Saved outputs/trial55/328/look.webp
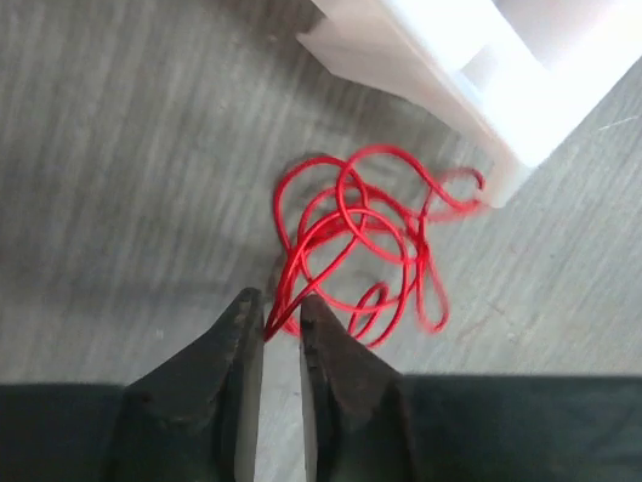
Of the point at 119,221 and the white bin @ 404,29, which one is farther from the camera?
point at 119,221
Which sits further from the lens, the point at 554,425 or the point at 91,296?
point at 91,296
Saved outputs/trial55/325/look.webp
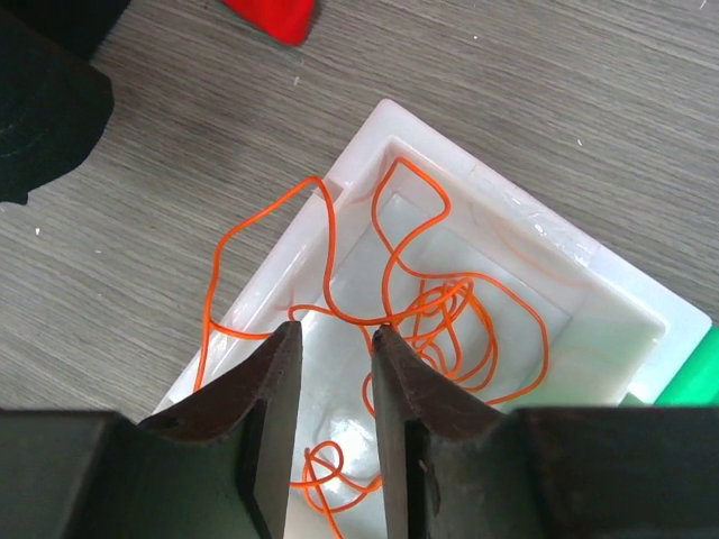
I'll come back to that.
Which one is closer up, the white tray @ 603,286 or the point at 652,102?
white tray @ 603,286
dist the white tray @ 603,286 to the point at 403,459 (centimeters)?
10.5
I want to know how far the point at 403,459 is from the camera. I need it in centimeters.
7.1
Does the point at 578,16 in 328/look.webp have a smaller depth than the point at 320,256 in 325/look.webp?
yes
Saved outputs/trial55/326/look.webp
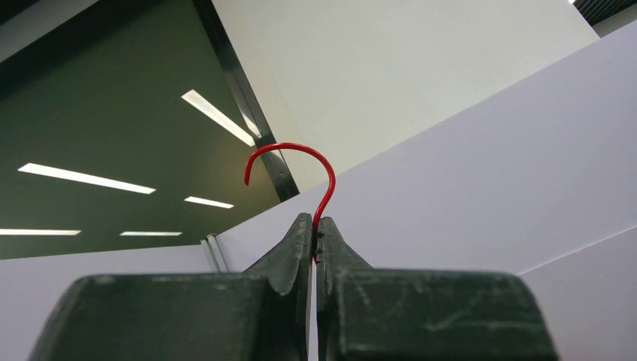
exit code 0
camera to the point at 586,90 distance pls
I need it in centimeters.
67.0
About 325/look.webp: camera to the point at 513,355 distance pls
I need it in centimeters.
22.0
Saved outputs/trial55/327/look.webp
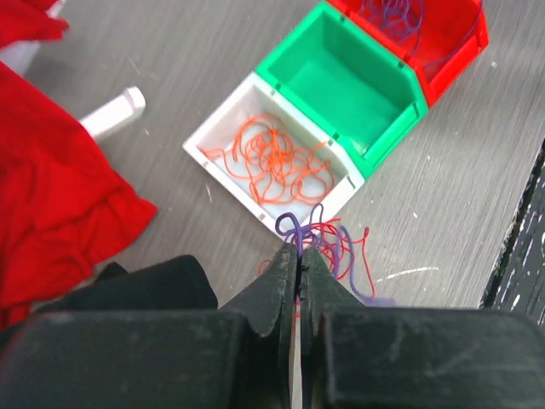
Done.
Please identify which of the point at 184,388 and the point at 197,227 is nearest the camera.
point at 184,388
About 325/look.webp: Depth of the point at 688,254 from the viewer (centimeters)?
21.9
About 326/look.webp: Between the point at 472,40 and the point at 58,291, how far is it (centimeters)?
97.0
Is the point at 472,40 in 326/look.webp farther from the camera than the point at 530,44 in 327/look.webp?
yes
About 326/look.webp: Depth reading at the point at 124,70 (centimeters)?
108.6
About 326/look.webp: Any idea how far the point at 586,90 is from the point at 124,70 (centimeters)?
129.7
